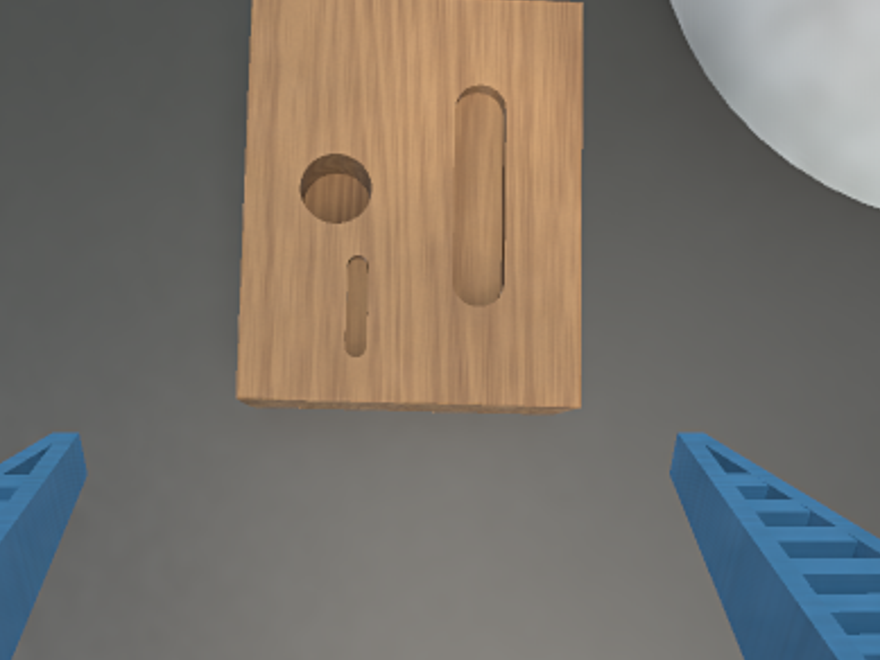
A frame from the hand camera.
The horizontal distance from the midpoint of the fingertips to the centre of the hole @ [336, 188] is 6.4 cm.
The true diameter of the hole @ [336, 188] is 1.7 cm.
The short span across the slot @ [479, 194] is 1.2 cm.
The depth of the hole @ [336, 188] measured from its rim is 1.4 cm.
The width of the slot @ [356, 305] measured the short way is 0.5 cm.
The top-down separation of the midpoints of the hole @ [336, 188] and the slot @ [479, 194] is 3.4 cm.
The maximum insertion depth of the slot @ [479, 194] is 0.5 cm.
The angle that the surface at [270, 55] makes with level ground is 0°.
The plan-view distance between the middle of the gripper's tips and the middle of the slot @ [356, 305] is 3.6 cm.
